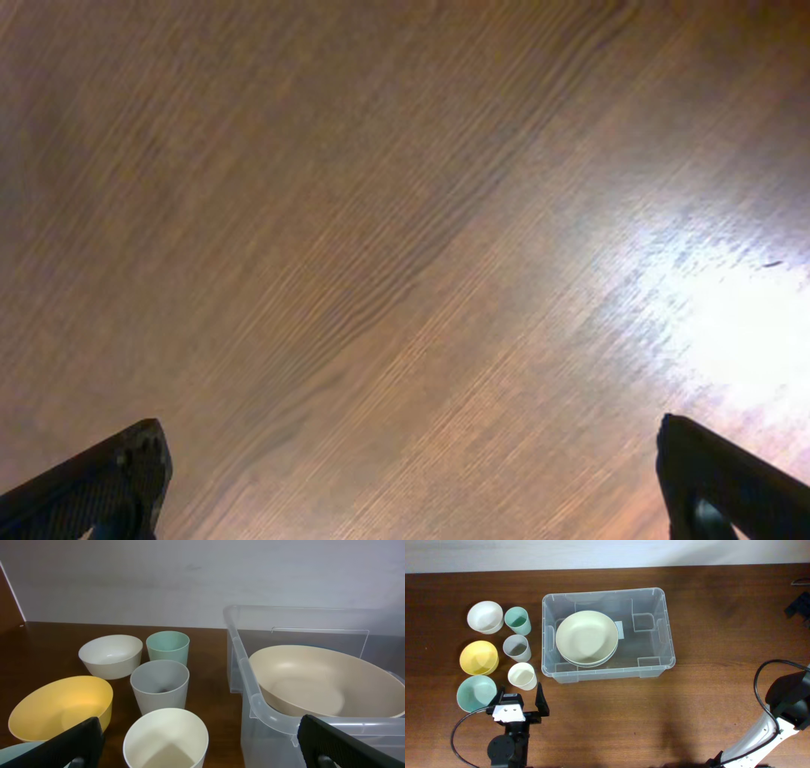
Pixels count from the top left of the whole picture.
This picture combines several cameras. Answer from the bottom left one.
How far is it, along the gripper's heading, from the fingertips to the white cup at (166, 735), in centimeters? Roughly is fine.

Approx. 10 cm

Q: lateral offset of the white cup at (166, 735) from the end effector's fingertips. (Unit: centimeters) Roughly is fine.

Left: 4 cm

